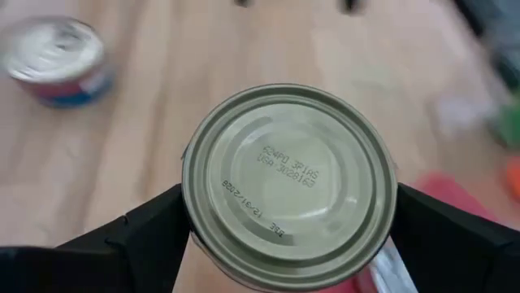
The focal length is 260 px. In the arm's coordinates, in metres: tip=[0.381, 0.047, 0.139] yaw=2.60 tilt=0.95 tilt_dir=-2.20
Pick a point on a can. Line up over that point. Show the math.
Can: at (288, 186)
Going straight down, the gripper lands at: (287, 192)
Offset right in the image: about -0.003 m
Offset up in the image: about -0.007 m, after correcting for the viewing angle (in raw pixels, the point is above the landing spot)
Image right, in the arm's axes = (cos(yaw), sin(yaw)) = (cos(2.60), sin(2.60)) = (-0.857, 0.516)
Image up, in the arm's axes = (-sin(yaw), cos(yaw)) = (-0.516, -0.857)
Move = offset right * image right + offset up * image up = -0.003 * (-0.857, 0.516) + (-0.007) * (-0.516, -0.857) = (0.006, 0.004) m
Goal = tip + move = (0.381, 0.047) + (0.006, 0.004) = (0.387, 0.051) m
Distance to move = sqrt(0.006^2 + 0.004^2) = 0.007 m
Lined up already (within 0.02 m)? 0.007 < 0.02, so yes
